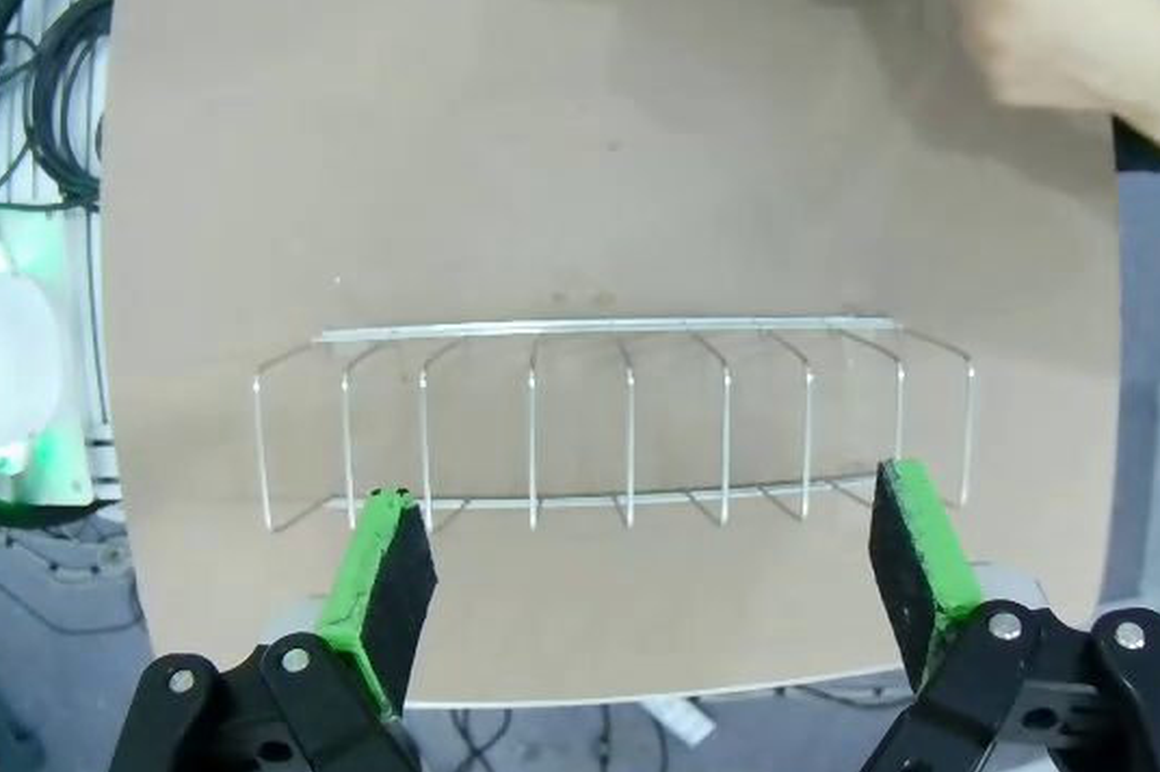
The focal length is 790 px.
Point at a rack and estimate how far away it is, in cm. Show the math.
Location: (881, 340)
Endpoints: (612, 318), (616, 508)
Size in the image = √((616 - 612)² + (508 - 318)²) = 190 px
Actual size ≈ 9.8 cm
Depth = focal length × actual size / size in the image = 790 × 9.8 / 190 = 40.7 cm
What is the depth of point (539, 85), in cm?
38.4
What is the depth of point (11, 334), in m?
0.419
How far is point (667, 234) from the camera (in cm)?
39.6
